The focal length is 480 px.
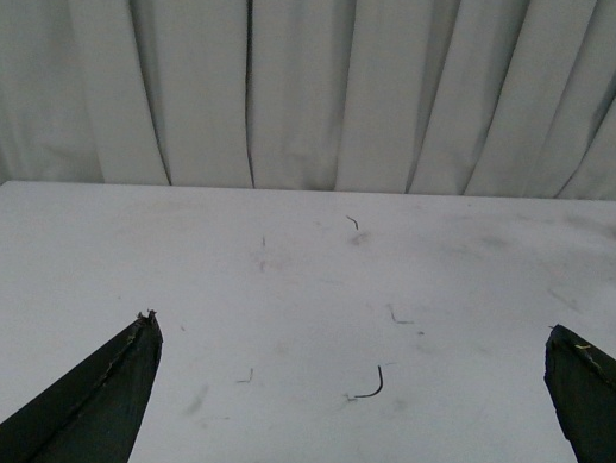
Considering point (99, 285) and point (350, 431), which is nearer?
point (350, 431)

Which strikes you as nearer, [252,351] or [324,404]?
[324,404]

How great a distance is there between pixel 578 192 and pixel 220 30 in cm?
56.5

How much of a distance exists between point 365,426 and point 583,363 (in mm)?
317

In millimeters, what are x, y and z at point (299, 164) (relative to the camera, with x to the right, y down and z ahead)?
(-13, -95, 678)

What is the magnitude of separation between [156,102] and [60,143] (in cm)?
16.2

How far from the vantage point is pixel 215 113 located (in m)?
0.619

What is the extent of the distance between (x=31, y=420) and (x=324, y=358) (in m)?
0.381

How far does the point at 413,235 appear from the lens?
0.622 metres

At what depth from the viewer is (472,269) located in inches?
22.16

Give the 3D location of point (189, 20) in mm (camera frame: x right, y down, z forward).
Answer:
(-139, -246, 546)

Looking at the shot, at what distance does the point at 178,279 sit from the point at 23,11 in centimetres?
37.0

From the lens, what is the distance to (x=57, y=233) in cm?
58.9

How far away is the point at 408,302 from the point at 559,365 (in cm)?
41.9

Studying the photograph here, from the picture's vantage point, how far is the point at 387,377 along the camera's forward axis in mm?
420

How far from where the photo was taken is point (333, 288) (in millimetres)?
524

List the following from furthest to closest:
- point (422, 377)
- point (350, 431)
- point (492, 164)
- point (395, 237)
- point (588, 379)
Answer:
1. point (492, 164)
2. point (395, 237)
3. point (422, 377)
4. point (350, 431)
5. point (588, 379)

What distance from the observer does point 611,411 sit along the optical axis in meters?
0.081

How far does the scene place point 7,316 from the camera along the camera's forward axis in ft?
1.533

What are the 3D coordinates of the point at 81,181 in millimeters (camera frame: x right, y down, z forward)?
(-341, -75, 706)

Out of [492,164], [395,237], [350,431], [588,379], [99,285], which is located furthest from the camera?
[492,164]

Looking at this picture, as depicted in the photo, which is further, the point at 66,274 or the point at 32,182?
the point at 32,182

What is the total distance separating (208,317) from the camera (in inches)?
18.79
